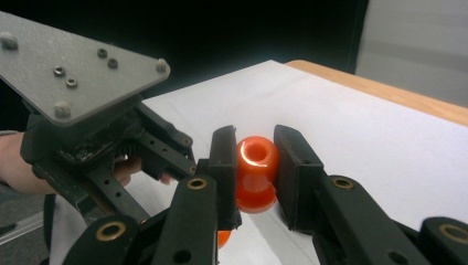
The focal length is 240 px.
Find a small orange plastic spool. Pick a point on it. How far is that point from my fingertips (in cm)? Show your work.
Where the fingertips would meet: at (252, 146), depth ~ 11.2 cm
Small orange plastic spool: at (257, 151), depth ~ 8.4 cm
Ahead = object depth - fingertip depth = 8.4 - 11.2 = -2.8 cm
Right of the fingertips ~ 0.0 cm
Down from the fingertips ~ 0.0 cm
Distance = sqrt(ahead**2 + right**2 + down**2) = sqrt((-2.8)**2 + 0.0**2 + 0.0**2) = 2.8 cm
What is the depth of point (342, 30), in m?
1.234
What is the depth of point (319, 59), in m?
1.224
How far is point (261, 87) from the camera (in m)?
0.493
